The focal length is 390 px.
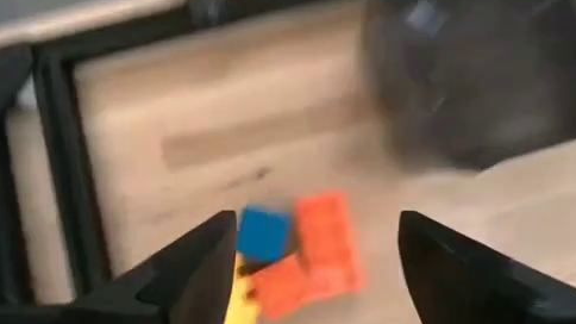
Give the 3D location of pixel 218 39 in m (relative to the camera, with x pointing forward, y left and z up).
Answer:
(0.271, 0.049, 0.086)

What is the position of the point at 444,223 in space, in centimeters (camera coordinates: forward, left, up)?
(25.6, -10.4, -4.1)

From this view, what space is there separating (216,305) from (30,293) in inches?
8.92

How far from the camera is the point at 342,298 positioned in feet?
0.830

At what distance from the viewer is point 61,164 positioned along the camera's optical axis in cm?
25.6

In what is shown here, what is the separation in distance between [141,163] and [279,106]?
10.3cm

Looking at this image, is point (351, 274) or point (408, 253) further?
point (351, 274)

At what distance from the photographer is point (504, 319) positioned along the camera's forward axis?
6.4 cm

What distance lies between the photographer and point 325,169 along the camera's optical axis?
0.261 m

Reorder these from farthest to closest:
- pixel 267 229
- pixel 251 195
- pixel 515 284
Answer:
1. pixel 251 195
2. pixel 267 229
3. pixel 515 284

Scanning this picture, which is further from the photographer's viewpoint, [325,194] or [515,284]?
[325,194]

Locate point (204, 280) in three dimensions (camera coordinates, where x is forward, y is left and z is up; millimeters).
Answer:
(74, 16, -23)

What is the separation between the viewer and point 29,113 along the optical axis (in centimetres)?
26.0

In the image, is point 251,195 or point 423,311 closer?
point 423,311

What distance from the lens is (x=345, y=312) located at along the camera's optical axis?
0.827ft

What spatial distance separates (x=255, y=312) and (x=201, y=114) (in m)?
0.134

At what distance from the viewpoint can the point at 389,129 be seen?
0.262 metres

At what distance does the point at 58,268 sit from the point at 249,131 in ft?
0.504

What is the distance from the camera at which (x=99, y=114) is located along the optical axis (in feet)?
0.879

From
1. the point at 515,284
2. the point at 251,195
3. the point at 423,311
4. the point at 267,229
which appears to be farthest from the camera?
the point at 251,195

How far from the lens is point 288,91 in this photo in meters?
0.266

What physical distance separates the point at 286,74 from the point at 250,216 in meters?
0.101

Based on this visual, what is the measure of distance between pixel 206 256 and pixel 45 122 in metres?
0.236
